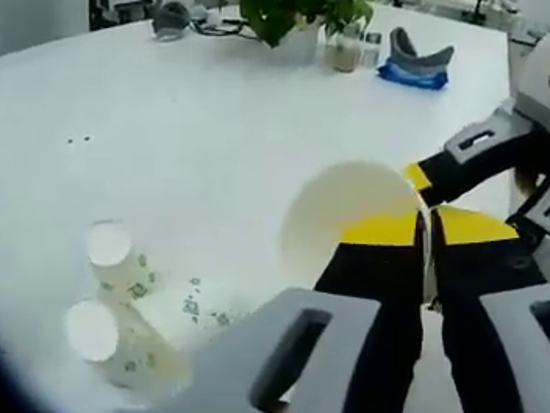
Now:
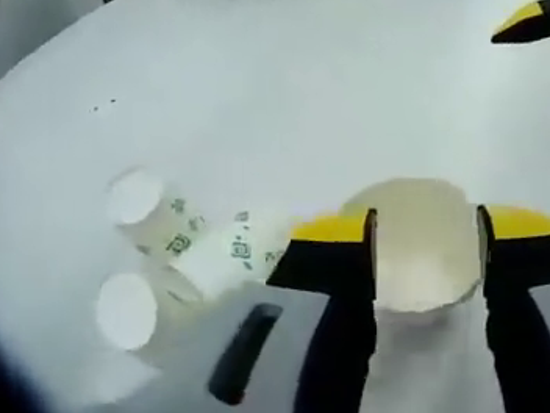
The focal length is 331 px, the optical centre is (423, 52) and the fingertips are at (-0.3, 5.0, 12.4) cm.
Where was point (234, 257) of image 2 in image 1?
[185, 311]
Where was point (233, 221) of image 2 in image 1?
[187, 282]
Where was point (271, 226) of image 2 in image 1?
[218, 293]
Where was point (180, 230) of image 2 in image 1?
[141, 279]
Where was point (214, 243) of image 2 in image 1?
[169, 296]
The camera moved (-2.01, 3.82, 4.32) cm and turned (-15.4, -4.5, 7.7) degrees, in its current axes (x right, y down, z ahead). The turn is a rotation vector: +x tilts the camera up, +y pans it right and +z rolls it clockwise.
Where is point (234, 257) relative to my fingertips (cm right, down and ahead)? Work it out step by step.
Same point in image 1: (185, 311)
Lens distortion: too large to triangulate
Depth ≈ 14.1 cm
Right of the camera ≈ -11.0 cm
Down from the camera ≈ 11.9 cm
From the fingertips = (right, down, depth) - fingertips = (-11.0, 11.9, 14.1) - (-0.3, 5.0, 12.4) = (-10.7, 6.9, 1.7) cm
Between the fingers? no
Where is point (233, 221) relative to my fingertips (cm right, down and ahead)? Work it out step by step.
Same point in image 1: (187, 282)
Lens distortion: too large to triangulate
Depth ≈ 16.7 cm
Right of the camera ≈ -12.2 cm
Down from the camera ≈ 10.9 cm
From the fingertips = (right, down, depth) - fingertips = (-12.2, 10.9, 16.7) - (-0.3, 5.0, 12.4) = (-11.9, 5.9, 4.3) cm
Between the fingers? no
